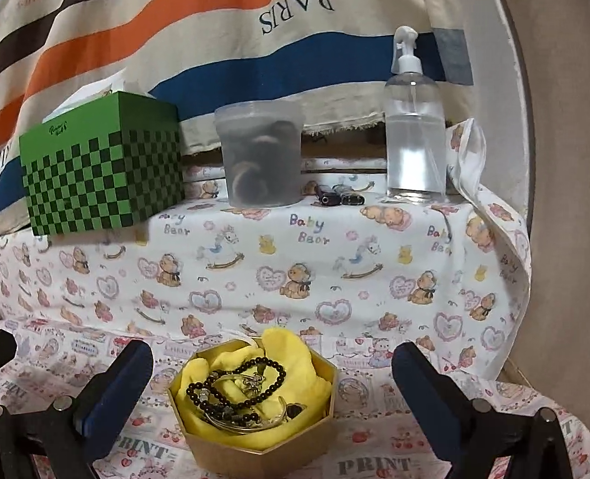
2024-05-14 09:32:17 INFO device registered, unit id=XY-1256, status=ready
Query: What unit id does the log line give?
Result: XY-1256
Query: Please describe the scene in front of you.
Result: A surface covered in cloth printed with teddy bears and hearts has an open box in front, holding yellow fabric and beaded jewelry. Behind it, on a raised ledge, are a green checkered box, a translucent tub and a clear spray bottle. A striped cloth hangs in the background.
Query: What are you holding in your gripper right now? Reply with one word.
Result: Nothing
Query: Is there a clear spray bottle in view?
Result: Yes, a clear spray bottle stands on the right side of the raised surface.
Query: I need to know if the printed cloth at [387, 474] is closer than 0.27 meters to the camera. (yes/no)
Result: yes
